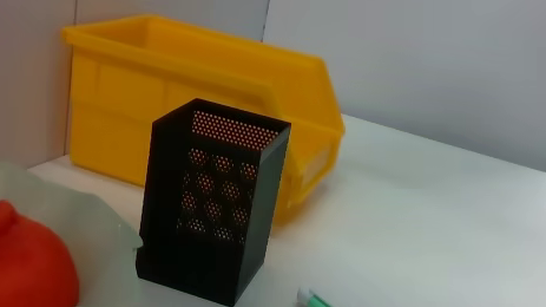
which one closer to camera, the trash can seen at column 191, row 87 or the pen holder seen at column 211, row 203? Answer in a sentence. Comparing the trash can seen at column 191, row 87 with the pen holder seen at column 211, row 203, the nearer to the camera is the pen holder.
